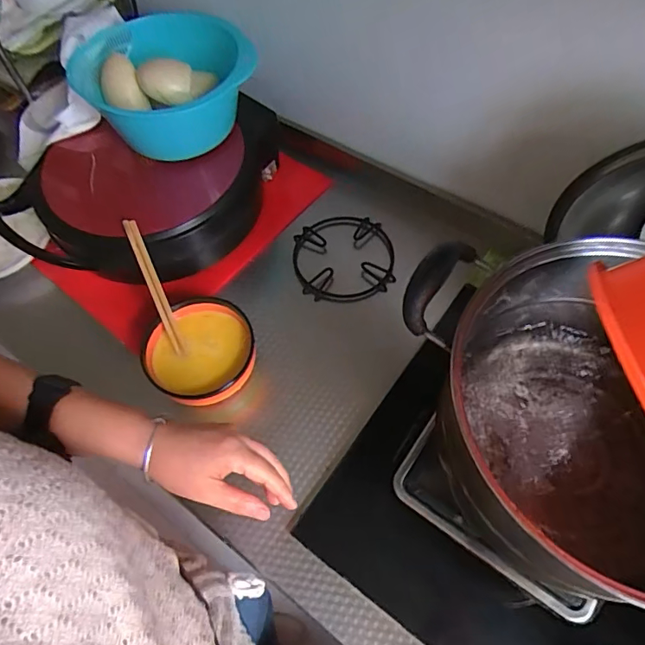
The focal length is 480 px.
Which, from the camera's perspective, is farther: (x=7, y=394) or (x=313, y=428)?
(x=313, y=428)

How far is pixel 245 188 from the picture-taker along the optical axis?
0.636 m

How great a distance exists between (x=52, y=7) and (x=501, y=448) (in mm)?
924

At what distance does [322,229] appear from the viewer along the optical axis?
2.451 ft

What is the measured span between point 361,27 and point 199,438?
0.574 m

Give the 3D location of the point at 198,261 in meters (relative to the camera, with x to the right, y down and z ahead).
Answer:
(-0.174, -0.085, 0.670)

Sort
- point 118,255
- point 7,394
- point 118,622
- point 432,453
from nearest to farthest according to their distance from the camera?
point 118,622 → point 7,394 → point 432,453 → point 118,255

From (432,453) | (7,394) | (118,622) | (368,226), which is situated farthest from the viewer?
(368,226)

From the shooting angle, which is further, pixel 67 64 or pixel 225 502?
pixel 67 64

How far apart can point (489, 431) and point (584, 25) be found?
402 mm

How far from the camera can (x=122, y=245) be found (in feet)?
2.001

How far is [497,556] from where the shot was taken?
1.685 ft

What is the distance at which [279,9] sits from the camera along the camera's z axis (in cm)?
74.0

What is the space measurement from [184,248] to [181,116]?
6.50 inches

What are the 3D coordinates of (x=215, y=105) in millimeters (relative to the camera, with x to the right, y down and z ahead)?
(-132, -268, 592)

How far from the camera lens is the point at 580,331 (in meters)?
0.542

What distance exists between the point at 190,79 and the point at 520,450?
61.1 centimetres

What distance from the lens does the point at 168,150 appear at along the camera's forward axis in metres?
0.642

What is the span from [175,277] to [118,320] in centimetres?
10.6

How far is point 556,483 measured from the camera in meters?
0.498

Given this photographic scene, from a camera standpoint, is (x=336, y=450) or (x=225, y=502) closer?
(x=225, y=502)

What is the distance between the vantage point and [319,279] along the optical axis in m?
0.701

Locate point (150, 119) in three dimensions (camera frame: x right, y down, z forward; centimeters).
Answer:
(-21.1, -24.9, 58.8)
